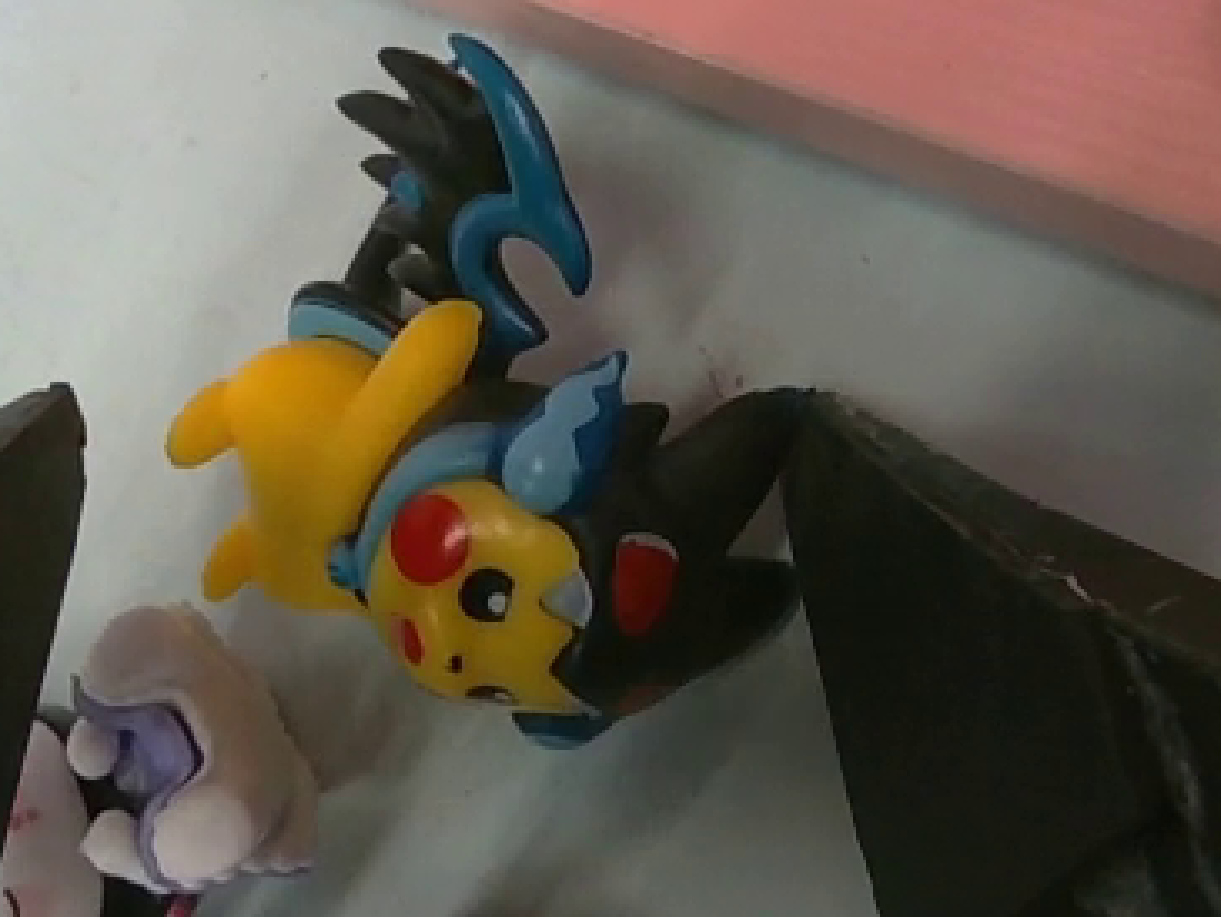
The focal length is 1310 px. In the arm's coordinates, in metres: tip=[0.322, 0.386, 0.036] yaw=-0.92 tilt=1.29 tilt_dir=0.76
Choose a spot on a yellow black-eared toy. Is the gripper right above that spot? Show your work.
Yellow black-eared toy: at (516, 527)
Going straight down, the gripper lands at: (429, 425)
Gap right in the picture: about 0.016 m
Gap up in the picture: about -0.016 m
Picture right, in the arm's axes = (cos(yaw), sin(yaw)) = (cos(-0.92), sin(-0.92)) = (0.606, -0.796)
Picture up, in the arm's axes = (-sin(yaw), cos(yaw)) = (0.796, 0.606)
Move = gap right * picture right + gap up * picture up = 0.016 * (0.606, -0.796) + (-0.016) * (0.796, 0.606) = (-0.003, -0.022) m
Goal = tip + move = (0.322, 0.386) + (-0.003, -0.022) = (0.319, 0.364) m
Distance to move = sqrt((-0.003)^2 + (-0.022)^2) = 0.022 m
Lined up (within 0.02 m)? 0.022 >= 0.02, so no
